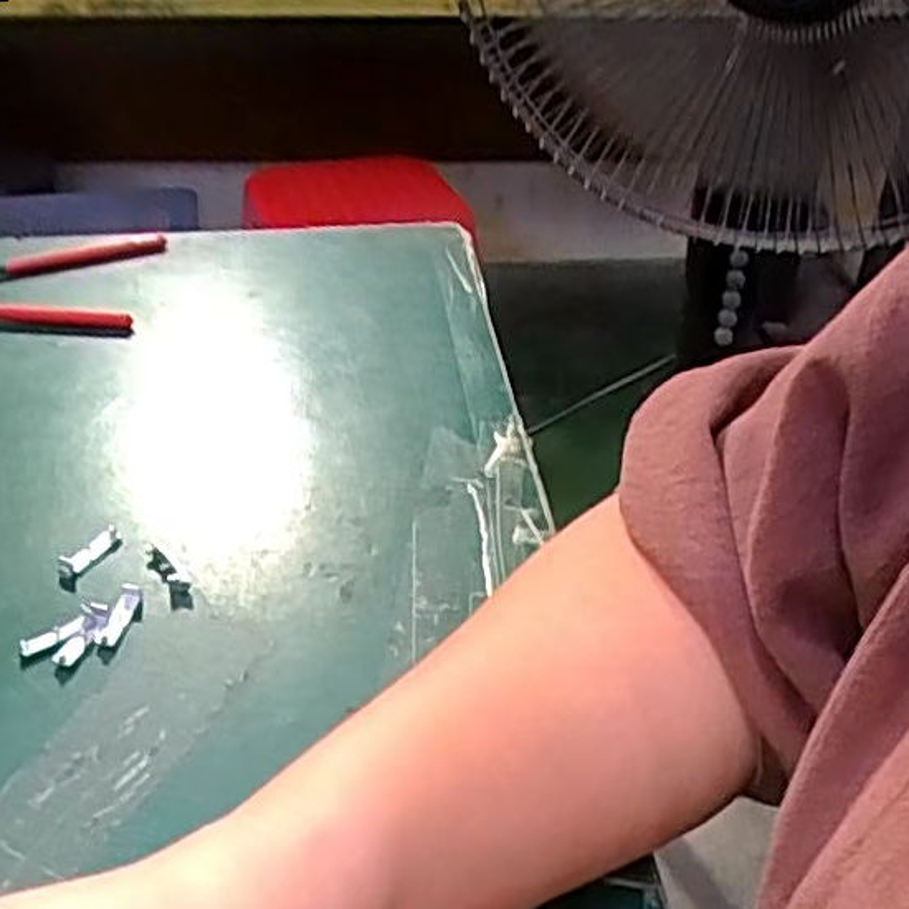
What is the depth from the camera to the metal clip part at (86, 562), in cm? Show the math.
Opposite edges: (59, 581), (117, 528)
Physical size across the view: about 3.2 cm
Size in pixels = sqrt((117 - 59)^2 + (581 - 528)^2) = 79 px
Focal length: about 1030 px
Distance from the camera = focal length * physical size / size in pixels = 1030 * 3.2 / 79 = 41.7 cm
